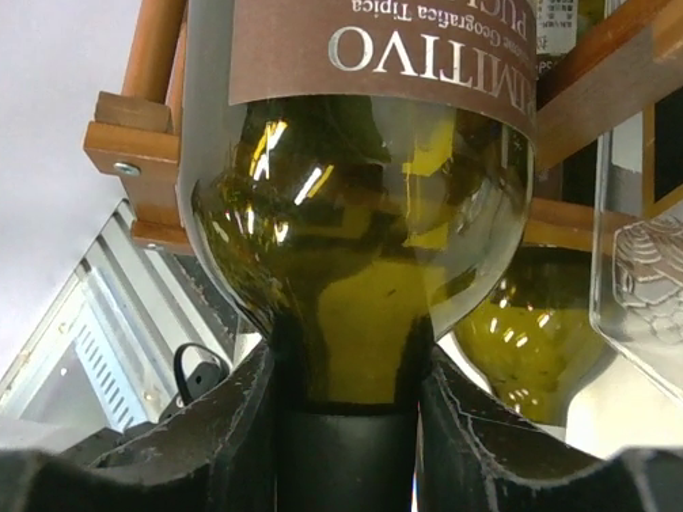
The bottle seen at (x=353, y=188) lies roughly 6.1cm from the fingertips.
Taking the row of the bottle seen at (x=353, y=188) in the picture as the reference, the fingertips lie below it.
